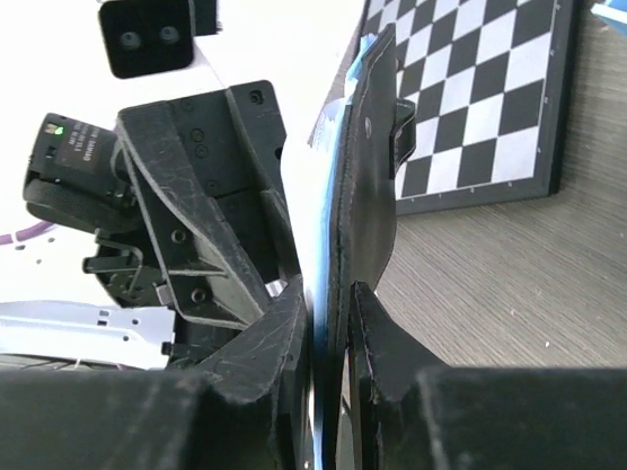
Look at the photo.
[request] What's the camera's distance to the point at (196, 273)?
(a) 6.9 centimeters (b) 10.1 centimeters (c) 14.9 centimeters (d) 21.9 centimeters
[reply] d
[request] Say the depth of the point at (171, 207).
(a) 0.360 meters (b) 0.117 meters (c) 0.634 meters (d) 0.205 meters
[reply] d
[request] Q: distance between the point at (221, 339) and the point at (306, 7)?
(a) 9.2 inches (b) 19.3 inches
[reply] b
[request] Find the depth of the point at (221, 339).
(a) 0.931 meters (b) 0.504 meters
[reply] b
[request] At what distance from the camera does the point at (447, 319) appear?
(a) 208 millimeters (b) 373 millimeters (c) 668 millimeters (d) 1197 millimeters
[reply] b
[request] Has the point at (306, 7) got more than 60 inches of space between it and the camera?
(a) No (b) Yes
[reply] a
